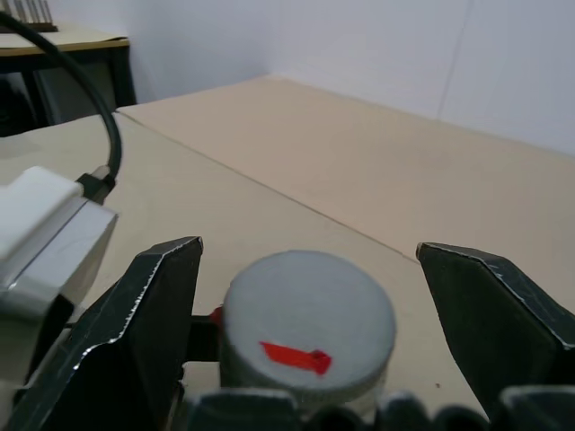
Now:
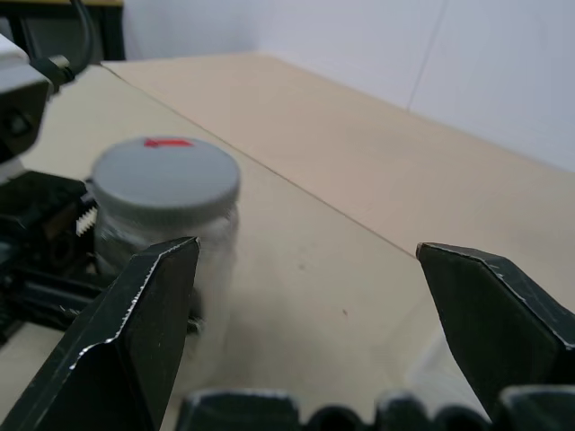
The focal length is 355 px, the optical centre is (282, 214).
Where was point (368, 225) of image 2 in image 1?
hidden
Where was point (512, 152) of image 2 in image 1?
[564, 155]
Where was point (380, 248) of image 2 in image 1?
hidden
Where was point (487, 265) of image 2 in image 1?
on the gripper
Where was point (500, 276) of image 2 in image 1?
on the gripper
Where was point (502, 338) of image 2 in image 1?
on the gripper
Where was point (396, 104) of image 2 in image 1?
[425, 116]
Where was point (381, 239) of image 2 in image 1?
hidden
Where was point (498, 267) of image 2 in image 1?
on the gripper
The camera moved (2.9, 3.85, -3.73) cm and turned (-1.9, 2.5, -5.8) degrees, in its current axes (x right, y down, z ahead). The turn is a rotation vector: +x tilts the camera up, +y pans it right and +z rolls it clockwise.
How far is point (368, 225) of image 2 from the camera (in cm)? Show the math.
Match in image 1: hidden, so can't triangulate
Depth by eye ≈ 34.3 cm
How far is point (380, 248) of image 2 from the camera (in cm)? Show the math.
Match in image 1: hidden, so can't triangulate
Depth by eye ≈ 31.9 cm
